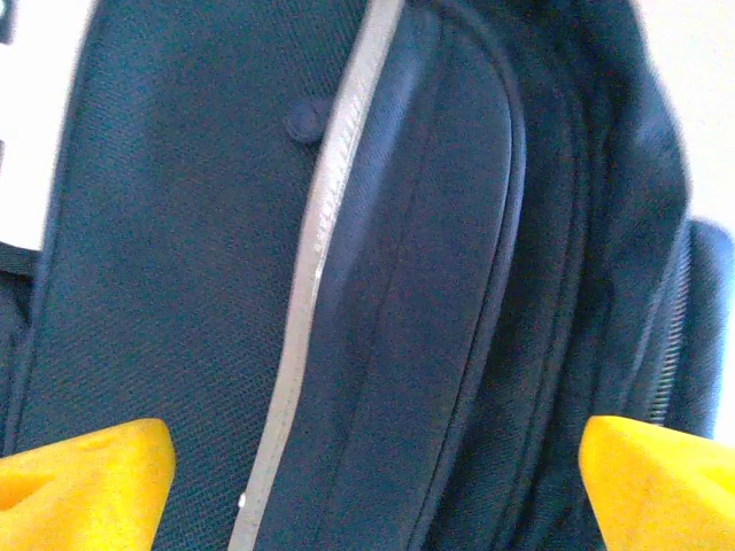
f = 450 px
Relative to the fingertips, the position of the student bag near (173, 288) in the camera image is higher.
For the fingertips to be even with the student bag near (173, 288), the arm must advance 3 inches.
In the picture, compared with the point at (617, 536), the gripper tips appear higher.
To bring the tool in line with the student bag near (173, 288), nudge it left.
